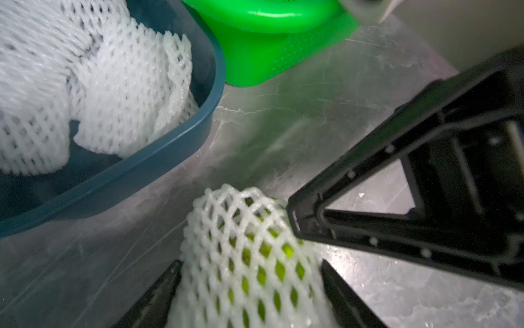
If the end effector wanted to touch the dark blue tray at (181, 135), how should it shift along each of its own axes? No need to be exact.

Left: 4 centimeters, up: 6 centimeters, forward: 3 centimeters

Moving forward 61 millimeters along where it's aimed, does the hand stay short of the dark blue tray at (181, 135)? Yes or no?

No

